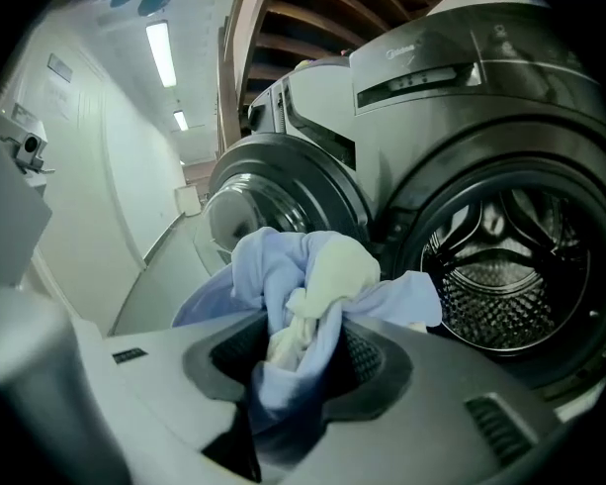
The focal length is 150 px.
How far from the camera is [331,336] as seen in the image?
0.077 m

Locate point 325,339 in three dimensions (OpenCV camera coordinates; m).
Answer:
(0.013, 0.055, 0.077)

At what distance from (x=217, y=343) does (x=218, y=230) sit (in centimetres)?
26.7

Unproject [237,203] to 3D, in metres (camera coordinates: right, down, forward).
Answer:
(-0.113, -0.067, 0.242)

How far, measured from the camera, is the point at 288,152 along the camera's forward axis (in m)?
0.218

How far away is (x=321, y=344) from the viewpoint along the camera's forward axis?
75 millimetres

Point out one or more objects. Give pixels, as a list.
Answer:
- clothes [305, 277]

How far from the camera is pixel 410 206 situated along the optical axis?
18.8 centimetres

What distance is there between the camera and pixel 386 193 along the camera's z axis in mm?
211

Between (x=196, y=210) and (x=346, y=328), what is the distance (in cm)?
443.1

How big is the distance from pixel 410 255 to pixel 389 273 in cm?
6.0

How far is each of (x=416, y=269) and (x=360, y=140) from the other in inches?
9.43

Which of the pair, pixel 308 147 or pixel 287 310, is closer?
pixel 287 310

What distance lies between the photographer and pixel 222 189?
10.82 inches

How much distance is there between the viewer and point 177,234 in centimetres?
211.0

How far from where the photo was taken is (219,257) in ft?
0.954

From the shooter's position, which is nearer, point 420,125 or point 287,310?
point 287,310

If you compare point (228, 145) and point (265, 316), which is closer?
point (265, 316)
